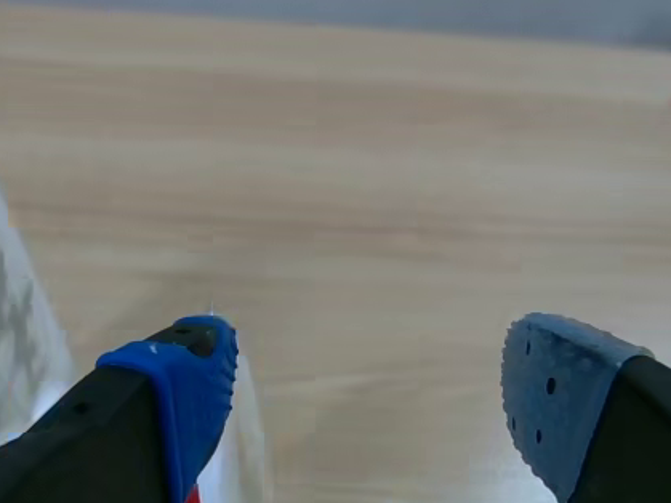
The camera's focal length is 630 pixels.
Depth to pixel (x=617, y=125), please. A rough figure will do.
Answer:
43 cm
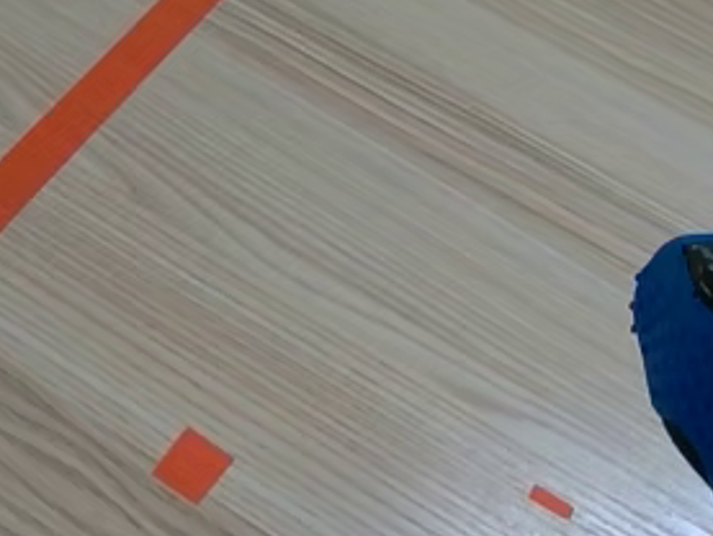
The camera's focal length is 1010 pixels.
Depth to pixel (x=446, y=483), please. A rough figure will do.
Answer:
34 cm
